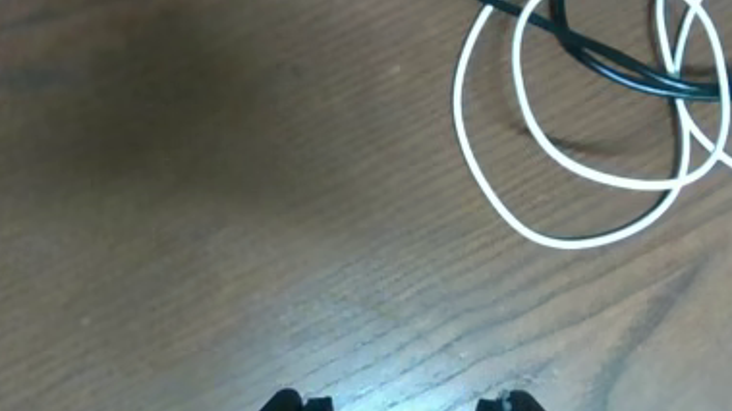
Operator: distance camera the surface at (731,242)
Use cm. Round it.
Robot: 25 cm
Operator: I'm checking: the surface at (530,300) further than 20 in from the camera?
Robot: Nope
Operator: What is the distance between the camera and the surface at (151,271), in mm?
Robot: 228 mm
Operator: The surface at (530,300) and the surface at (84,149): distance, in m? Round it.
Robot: 0.17 m
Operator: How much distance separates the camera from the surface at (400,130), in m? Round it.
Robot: 0.24 m
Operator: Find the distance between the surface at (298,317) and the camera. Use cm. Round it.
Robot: 23 cm
